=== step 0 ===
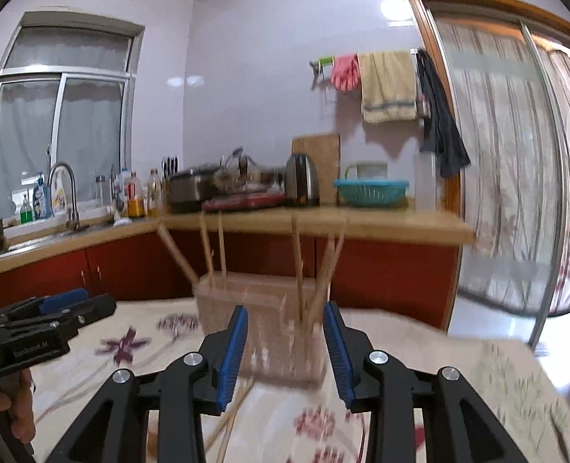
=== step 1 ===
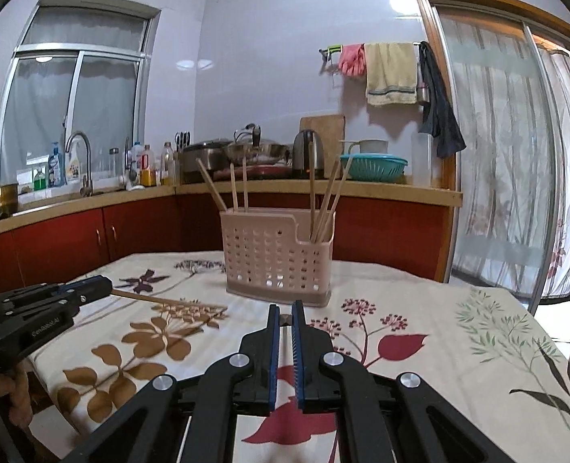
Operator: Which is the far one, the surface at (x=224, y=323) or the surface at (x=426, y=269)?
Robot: surface at (x=426, y=269)
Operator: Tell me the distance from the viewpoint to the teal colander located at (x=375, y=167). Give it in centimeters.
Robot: 90.9
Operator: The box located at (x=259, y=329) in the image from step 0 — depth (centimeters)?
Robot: 29.4
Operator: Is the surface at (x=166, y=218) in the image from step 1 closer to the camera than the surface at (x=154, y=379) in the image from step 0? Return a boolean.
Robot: False
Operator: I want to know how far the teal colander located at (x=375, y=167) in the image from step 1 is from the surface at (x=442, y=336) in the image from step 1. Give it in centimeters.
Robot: 76.1
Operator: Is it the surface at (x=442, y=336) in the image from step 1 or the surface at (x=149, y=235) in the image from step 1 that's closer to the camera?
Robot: surface at (x=442, y=336) in the image from step 1
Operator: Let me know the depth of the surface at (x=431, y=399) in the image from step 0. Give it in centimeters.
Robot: 5.8
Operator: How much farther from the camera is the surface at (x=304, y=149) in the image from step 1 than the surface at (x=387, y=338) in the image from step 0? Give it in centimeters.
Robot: 62.1
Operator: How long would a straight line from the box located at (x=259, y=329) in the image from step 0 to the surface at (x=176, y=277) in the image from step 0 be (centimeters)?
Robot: 88.7
